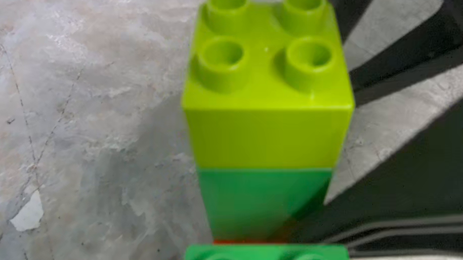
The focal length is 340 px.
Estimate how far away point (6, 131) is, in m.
0.207
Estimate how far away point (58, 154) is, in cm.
19.8
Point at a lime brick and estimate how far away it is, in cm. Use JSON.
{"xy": [268, 98], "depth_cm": 6.0}
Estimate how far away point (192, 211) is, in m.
0.178
